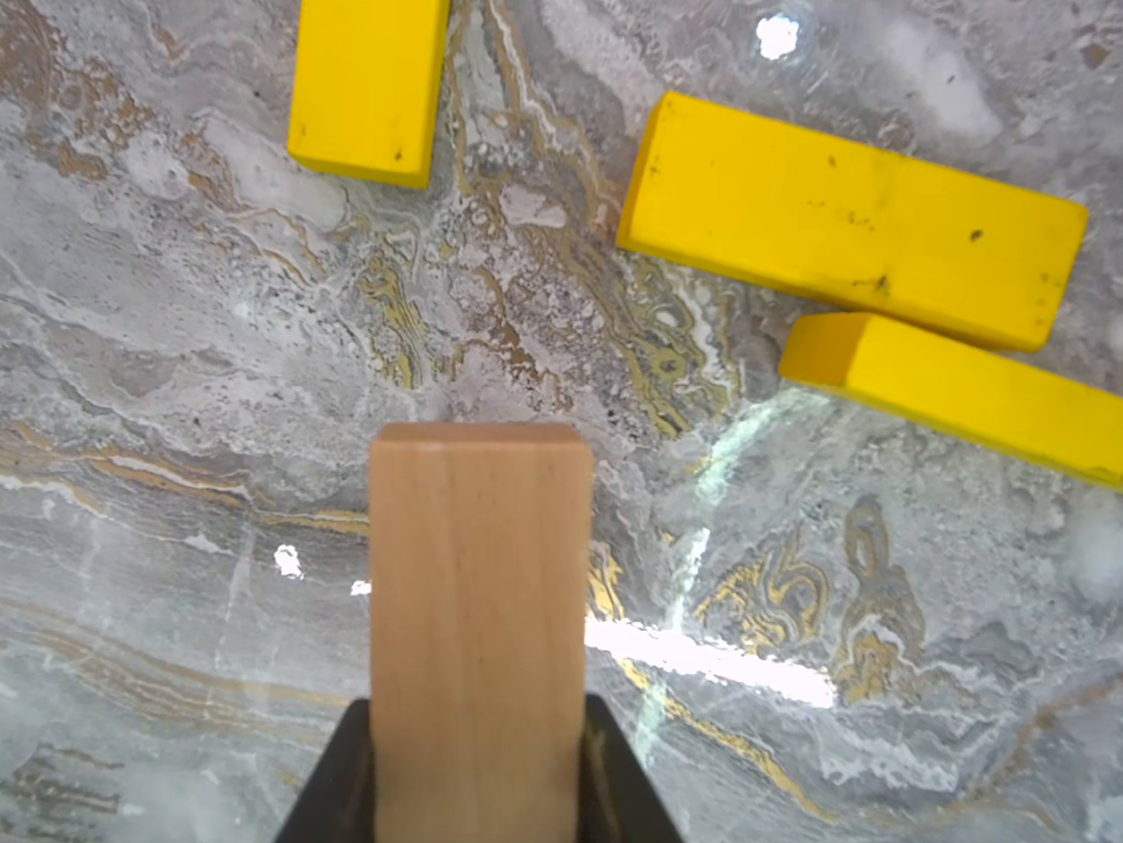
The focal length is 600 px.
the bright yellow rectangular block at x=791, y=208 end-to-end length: 92 mm.
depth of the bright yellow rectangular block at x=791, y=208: 125 mm.
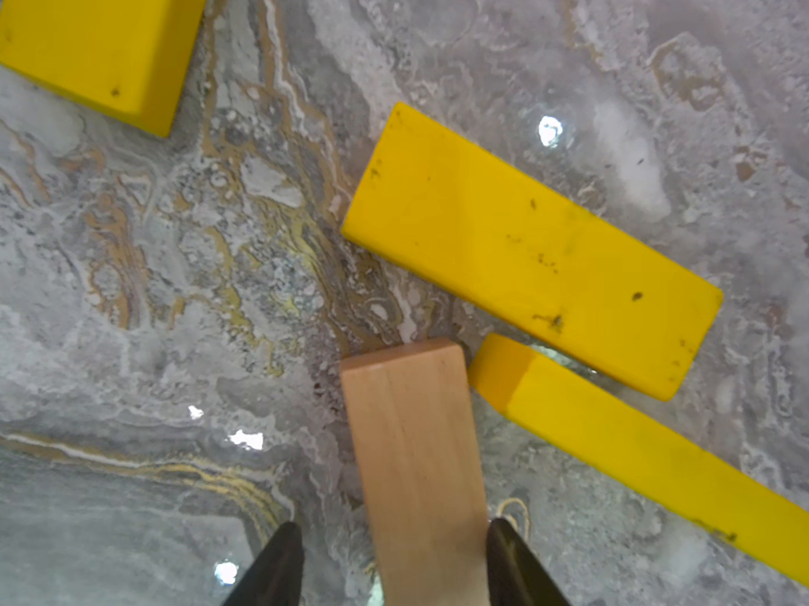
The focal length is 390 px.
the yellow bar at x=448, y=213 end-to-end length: 89 mm.
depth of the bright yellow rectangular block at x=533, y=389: 78 mm.
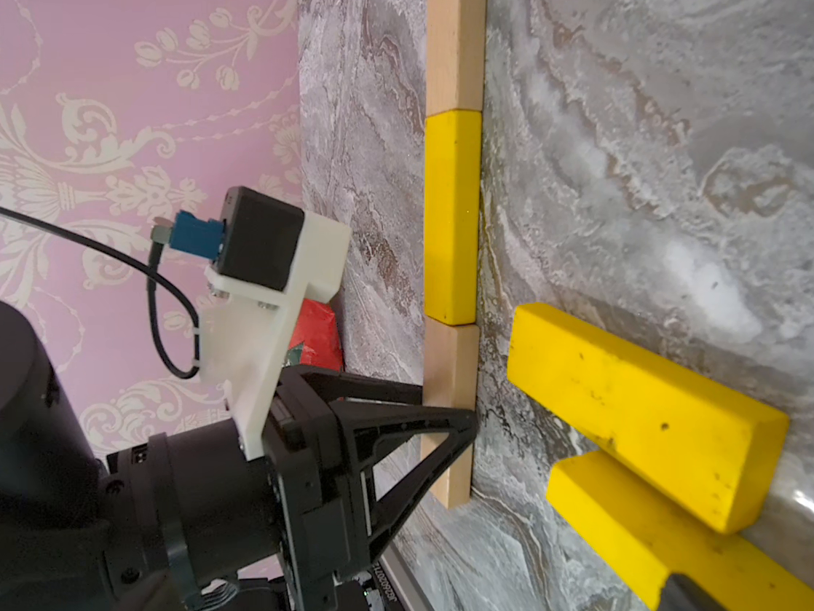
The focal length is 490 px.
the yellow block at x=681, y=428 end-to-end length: 88 mm.
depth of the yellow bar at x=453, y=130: 217 mm.
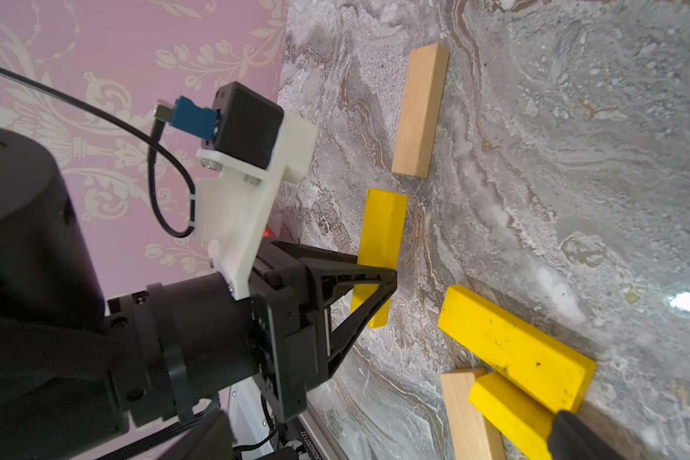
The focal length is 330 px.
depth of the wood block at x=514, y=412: 171 mm.
